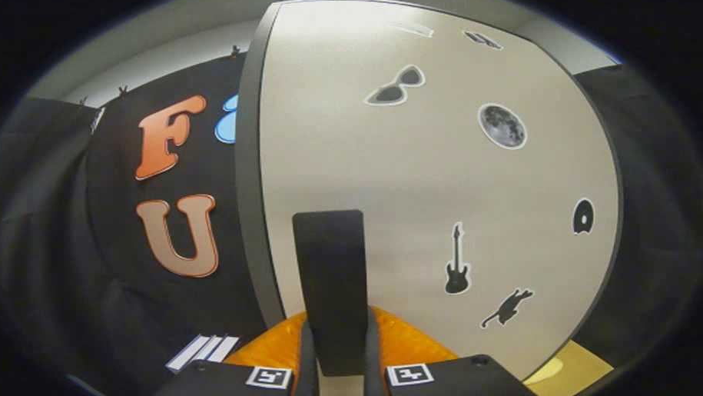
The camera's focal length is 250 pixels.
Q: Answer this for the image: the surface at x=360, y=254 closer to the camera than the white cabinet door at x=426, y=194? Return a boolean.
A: true
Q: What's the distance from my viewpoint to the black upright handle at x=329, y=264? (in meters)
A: 0.104 meters
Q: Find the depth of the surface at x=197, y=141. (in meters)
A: 0.685 meters
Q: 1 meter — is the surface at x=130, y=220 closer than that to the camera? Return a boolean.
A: true
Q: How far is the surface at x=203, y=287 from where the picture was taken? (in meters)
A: 0.633 meters
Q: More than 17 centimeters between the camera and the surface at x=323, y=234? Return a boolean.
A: false
